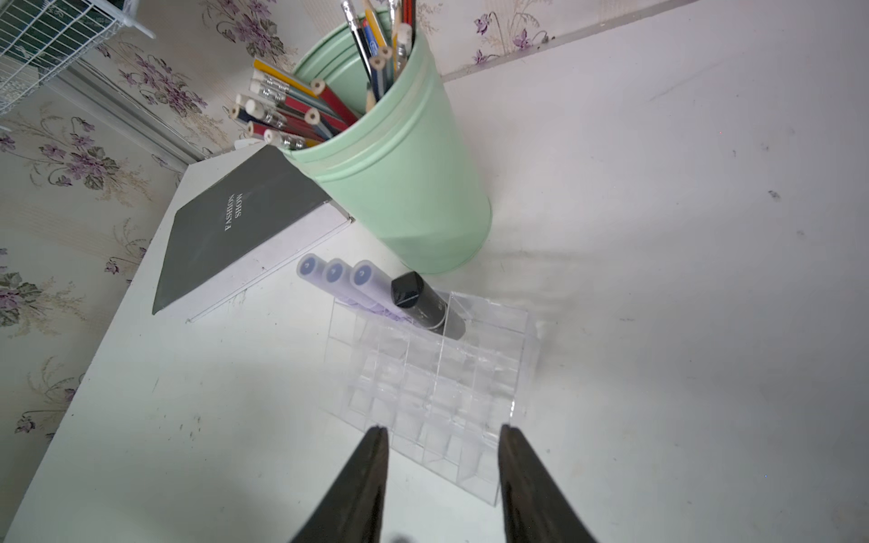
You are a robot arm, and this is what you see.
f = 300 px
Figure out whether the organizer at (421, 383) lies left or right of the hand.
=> Left, that's it.
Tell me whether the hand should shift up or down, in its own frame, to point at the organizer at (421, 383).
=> In the gripper frame, pointing straight at the organizer at (421, 383) requires the gripper to move down.
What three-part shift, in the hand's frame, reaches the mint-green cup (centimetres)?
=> It's 2.5 cm left, 5.8 cm up and 11.8 cm forward.
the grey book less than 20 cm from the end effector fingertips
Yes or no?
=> no
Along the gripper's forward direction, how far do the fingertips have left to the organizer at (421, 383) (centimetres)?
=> Approximately 11.8 cm.
